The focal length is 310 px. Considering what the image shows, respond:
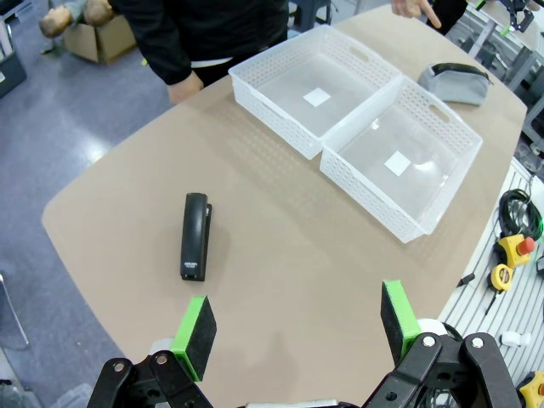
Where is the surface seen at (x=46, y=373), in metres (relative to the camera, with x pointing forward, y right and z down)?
(1.021, -1.072, 0.780)

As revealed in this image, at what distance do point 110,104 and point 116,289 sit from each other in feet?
5.659

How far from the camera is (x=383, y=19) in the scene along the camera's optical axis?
804mm

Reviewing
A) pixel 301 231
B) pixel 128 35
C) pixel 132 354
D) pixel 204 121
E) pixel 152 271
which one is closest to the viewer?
pixel 132 354

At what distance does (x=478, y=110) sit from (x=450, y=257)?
0.456 metres

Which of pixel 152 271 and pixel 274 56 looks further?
pixel 274 56

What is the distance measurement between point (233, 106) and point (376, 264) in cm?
38.3

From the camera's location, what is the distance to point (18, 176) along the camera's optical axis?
1439 millimetres

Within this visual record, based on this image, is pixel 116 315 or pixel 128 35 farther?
pixel 128 35

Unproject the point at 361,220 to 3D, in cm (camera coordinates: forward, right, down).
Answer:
(48.7, 14.4, 1.9)

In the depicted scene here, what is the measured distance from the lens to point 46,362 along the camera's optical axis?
1.046m

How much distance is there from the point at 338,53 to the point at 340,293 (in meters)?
0.520

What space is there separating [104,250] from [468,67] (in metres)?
0.866

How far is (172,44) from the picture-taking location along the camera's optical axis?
54.8cm

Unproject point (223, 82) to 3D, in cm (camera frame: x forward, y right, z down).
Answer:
(59.0, -10.2, -25.7)

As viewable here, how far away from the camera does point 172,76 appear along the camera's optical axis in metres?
0.598

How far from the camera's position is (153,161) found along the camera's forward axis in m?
0.496

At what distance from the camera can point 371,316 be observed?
1.382 ft

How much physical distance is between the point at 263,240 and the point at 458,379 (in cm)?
38.5

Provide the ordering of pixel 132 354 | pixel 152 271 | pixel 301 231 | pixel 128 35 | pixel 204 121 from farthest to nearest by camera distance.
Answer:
pixel 128 35, pixel 204 121, pixel 301 231, pixel 152 271, pixel 132 354

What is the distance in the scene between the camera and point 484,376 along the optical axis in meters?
0.065

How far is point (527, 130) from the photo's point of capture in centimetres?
185.6

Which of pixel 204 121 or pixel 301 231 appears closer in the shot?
pixel 301 231
